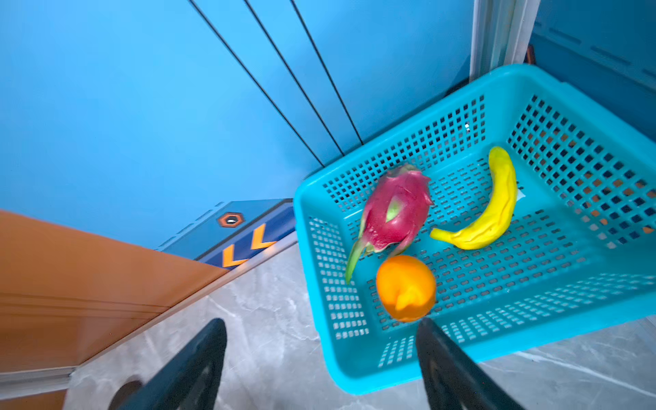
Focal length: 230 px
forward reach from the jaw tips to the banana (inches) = 7.6
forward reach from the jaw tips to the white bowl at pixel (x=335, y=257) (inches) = not visible
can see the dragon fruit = yep
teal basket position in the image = (x=532, y=301)
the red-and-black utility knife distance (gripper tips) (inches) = no red-and-black utility knife in view
